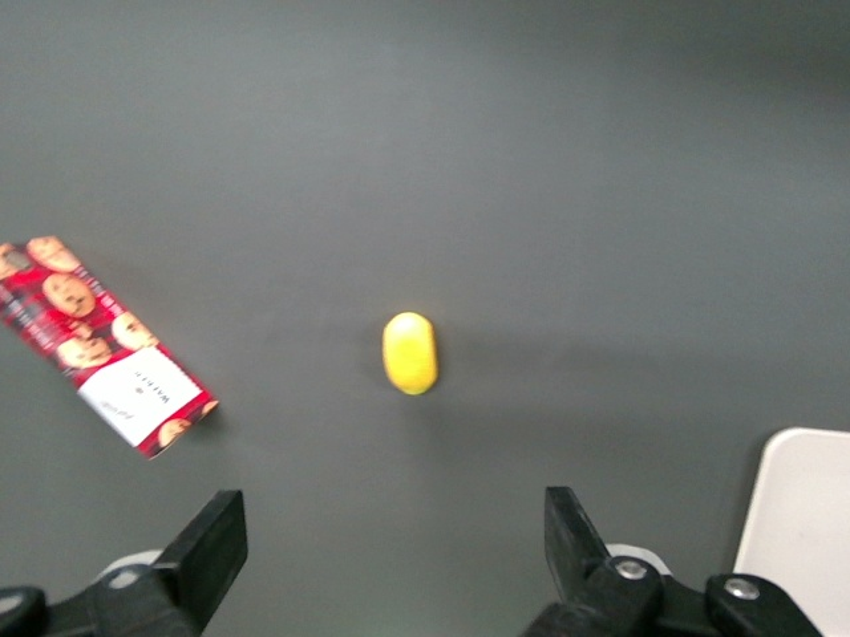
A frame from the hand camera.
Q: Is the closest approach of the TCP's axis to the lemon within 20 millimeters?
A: nope
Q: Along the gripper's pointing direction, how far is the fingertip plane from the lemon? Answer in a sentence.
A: Along the tool axis, the lemon sits beyond the tool tip by 346 millimeters.
